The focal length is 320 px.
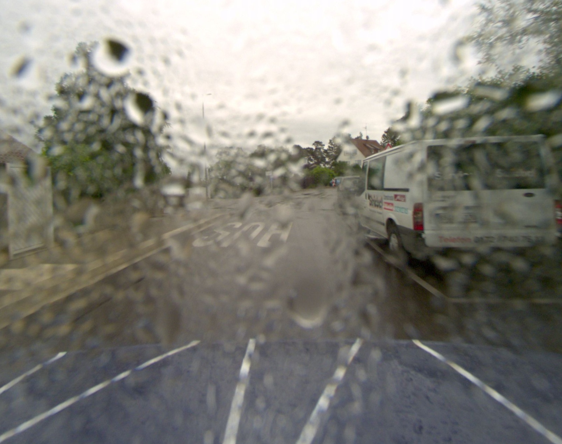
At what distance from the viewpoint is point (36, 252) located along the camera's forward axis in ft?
21.3

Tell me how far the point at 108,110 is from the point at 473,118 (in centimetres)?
1144

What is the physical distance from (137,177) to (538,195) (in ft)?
35.6

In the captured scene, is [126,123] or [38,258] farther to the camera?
[126,123]

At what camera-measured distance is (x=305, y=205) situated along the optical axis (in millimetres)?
18086

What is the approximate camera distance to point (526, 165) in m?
4.94

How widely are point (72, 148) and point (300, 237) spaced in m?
7.51

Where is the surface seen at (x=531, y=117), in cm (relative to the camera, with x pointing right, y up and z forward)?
(491, 209, 655)

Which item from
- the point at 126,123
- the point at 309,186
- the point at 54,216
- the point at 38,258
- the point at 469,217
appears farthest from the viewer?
the point at 309,186

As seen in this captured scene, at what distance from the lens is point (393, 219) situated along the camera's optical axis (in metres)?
5.39

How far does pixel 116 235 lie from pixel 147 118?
12.9 feet

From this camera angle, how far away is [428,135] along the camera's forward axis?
13246 mm

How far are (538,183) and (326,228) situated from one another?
6173mm

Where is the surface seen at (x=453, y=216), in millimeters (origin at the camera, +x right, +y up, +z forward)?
(2253, 103, 4487)

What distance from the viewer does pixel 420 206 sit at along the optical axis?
14.8ft

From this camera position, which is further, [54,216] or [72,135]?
[72,135]

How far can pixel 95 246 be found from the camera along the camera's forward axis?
290 inches

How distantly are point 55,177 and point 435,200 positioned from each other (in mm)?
7544

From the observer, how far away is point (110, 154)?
350 inches

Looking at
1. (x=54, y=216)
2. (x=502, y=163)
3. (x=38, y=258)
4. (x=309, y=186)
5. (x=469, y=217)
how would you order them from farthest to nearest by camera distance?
(x=309, y=186) > (x=54, y=216) > (x=38, y=258) > (x=502, y=163) > (x=469, y=217)

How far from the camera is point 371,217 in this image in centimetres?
682

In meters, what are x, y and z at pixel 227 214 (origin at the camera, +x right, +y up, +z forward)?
(-2.57, 0.38, 14.60)

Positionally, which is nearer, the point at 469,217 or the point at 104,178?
the point at 469,217
